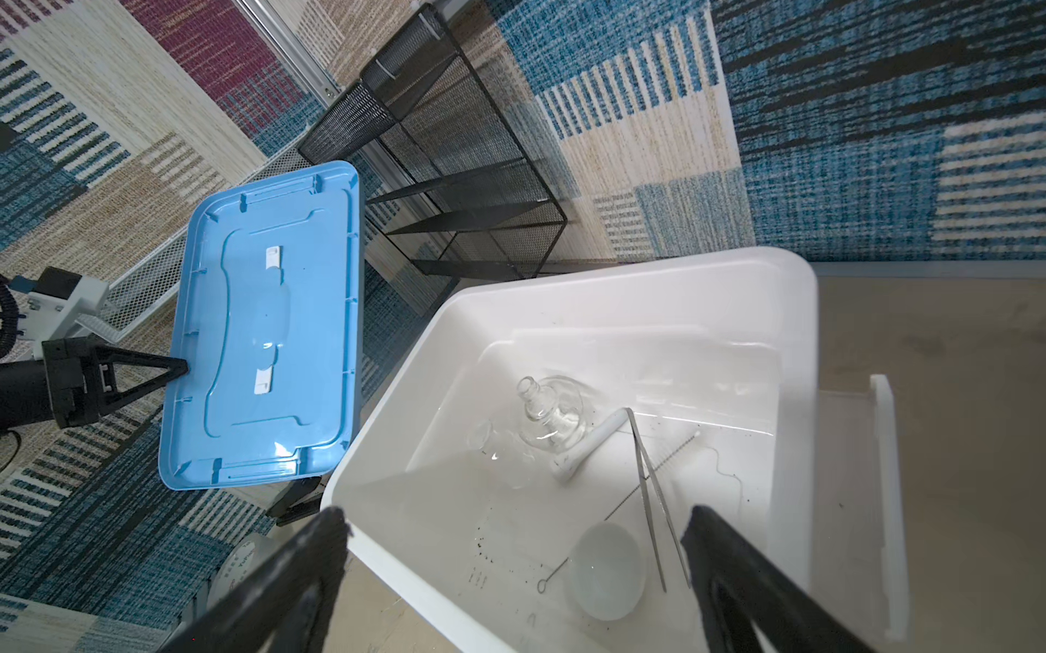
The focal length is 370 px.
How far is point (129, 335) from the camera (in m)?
0.562
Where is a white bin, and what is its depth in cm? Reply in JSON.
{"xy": [688, 336], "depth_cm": 28.8}
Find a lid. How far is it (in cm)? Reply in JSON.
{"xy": [263, 406], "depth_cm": 39.8}
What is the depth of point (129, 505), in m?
0.584
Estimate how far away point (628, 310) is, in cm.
30.0
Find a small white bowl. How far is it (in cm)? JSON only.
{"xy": [604, 570], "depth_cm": 30.8}
